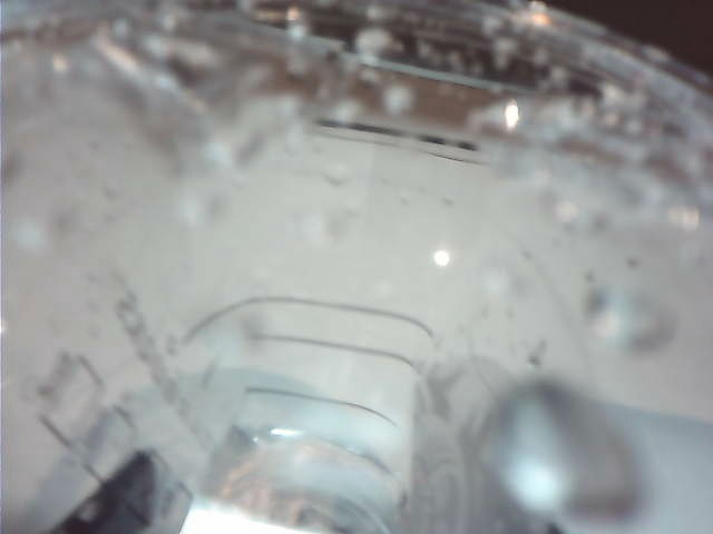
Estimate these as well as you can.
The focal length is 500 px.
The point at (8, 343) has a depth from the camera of 20.0 cm.
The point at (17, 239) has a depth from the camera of 24.7 cm.
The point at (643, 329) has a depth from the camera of 25.4 cm.
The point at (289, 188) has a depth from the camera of 31.5 cm.
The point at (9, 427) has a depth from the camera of 17.2 cm.
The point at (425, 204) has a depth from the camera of 32.2 cm.
